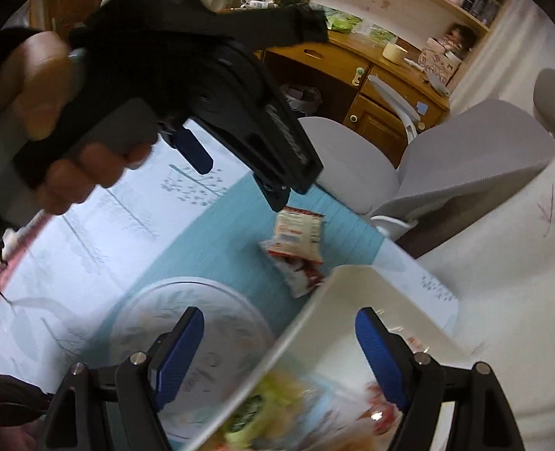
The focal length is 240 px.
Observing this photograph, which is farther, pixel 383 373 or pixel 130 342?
pixel 130 342

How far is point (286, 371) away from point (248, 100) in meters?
0.246

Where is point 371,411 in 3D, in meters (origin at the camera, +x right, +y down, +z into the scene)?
(0.110, 0.211, 0.193)

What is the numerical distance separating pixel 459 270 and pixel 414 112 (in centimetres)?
57.8

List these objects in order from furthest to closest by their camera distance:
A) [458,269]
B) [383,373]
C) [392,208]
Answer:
[392,208] > [458,269] > [383,373]

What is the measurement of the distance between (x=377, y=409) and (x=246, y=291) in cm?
21.6

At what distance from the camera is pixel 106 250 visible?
0.854 feet

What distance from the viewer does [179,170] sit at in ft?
1.087

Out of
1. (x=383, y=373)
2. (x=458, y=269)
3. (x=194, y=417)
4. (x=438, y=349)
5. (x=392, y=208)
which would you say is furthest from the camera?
(x=392, y=208)

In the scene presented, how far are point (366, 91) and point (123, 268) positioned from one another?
0.987 metres

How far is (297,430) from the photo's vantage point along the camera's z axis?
16.3 cm

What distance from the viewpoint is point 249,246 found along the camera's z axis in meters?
0.294

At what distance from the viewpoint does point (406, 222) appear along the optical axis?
1.423ft

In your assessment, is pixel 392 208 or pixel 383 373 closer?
pixel 383 373

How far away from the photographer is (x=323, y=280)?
279mm

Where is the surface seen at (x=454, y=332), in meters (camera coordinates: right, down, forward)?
(0.287, 0.163, 0.270)

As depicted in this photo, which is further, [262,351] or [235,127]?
[262,351]

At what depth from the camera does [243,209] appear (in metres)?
0.318

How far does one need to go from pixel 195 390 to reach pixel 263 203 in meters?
0.252

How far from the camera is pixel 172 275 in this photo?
26.0cm

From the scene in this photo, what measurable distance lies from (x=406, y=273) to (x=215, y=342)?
30.4cm

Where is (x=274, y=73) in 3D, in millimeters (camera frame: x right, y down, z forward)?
(-18, -859, 1135)

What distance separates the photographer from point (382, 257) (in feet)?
1.070
